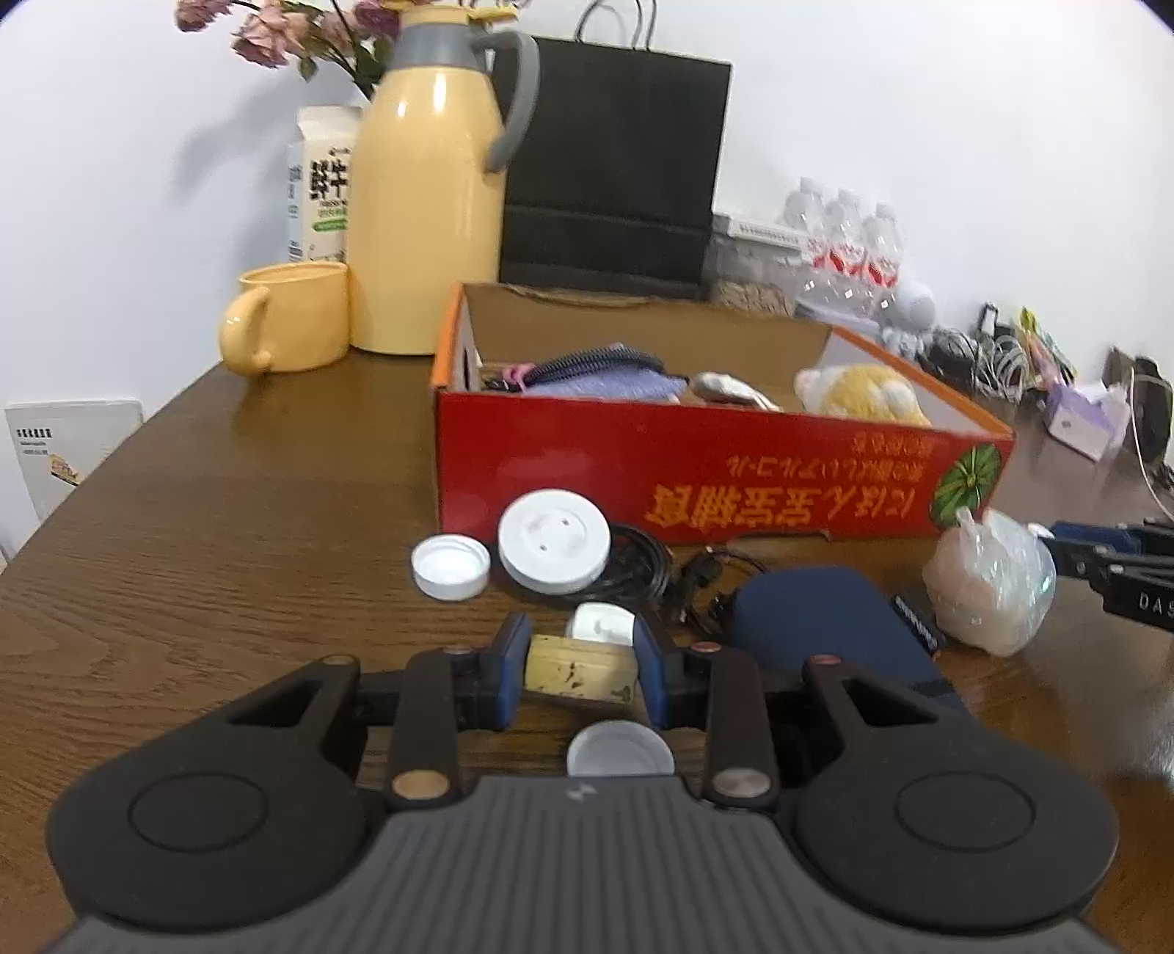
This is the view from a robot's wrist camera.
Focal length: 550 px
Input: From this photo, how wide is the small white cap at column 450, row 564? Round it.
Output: 3cm
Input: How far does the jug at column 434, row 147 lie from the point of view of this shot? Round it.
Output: 35cm
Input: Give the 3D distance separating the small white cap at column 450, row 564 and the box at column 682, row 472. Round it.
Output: 10cm
